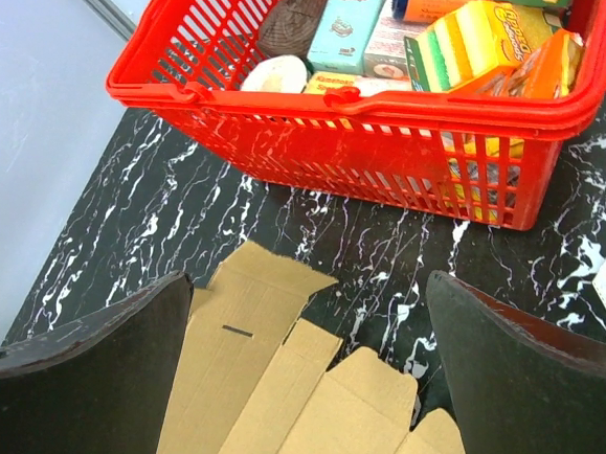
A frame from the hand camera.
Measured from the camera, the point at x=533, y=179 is 0.29 meters away.
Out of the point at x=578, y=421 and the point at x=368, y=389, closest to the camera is the point at x=578, y=421.
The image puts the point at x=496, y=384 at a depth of 0.09 meters.
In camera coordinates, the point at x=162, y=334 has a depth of 0.12 meters.
